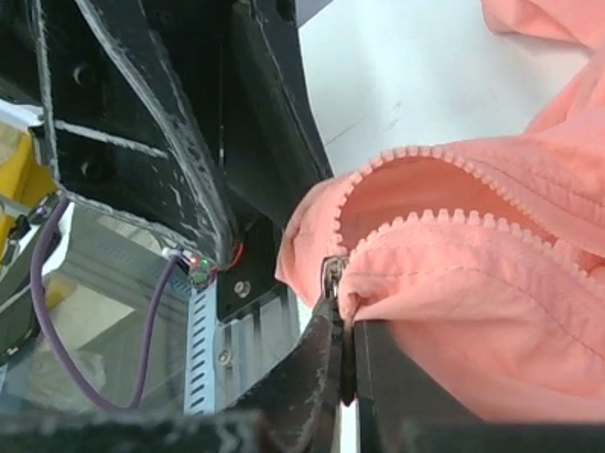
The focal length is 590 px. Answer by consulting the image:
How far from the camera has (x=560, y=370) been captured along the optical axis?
0.130 m

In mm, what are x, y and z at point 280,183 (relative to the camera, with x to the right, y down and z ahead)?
(-7, -14, 189)

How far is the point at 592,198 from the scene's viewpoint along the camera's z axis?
196mm

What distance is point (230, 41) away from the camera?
20.1cm

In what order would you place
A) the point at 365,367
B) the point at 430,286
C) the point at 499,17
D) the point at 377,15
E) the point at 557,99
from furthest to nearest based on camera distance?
1. the point at 377,15
2. the point at 499,17
3. the point at 557,99
4. the point at 430,286
5. the point at 365,367

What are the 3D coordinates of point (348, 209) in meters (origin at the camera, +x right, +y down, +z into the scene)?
(0.012, -0.004, 0.151)

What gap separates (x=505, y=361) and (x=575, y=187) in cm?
9.0

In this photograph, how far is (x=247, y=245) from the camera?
51.7 cm

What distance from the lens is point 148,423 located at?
0.035m

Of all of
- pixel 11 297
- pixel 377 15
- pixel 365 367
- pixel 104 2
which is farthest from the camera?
pixel 11 297

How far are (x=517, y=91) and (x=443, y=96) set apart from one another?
0.212 ft

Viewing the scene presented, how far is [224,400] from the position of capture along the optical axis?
1.482 ft

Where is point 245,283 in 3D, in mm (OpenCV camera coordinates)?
(-46, 47, 490)

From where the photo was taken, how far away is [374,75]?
0.520 meters

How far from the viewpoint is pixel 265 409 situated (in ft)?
0.265

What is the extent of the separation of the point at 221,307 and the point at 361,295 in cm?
38.4

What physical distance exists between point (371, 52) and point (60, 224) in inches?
20.43

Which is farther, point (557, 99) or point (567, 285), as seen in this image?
point (557, 99)

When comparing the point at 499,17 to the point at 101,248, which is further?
the point at 101,248

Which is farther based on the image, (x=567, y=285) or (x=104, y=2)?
(x=104, y=2)

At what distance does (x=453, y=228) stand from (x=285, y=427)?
0.068m

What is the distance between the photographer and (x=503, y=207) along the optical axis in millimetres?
181
